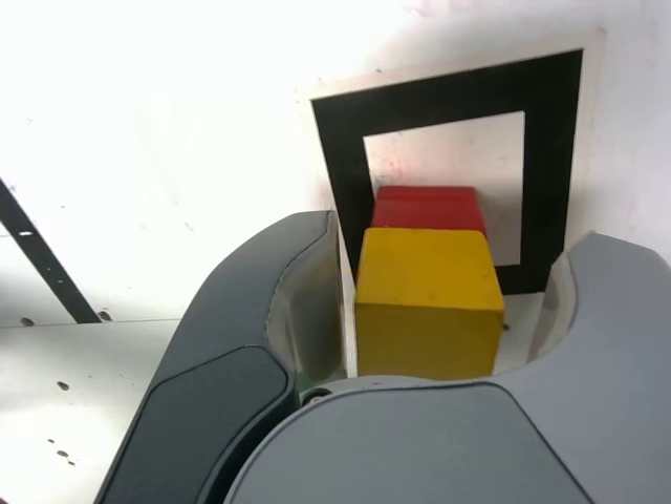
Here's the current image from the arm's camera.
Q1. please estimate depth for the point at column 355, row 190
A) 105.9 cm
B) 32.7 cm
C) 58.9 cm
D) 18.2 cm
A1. D)

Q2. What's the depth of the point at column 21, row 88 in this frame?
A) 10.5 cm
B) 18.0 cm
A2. B)

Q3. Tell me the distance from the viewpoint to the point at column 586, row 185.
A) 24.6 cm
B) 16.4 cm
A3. B)

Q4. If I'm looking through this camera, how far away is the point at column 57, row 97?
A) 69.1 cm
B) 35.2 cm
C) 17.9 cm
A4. C)

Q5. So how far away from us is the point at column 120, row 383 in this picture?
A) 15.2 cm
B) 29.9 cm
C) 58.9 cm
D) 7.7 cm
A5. B)

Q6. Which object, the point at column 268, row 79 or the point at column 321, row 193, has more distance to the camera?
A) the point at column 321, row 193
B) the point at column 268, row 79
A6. A)

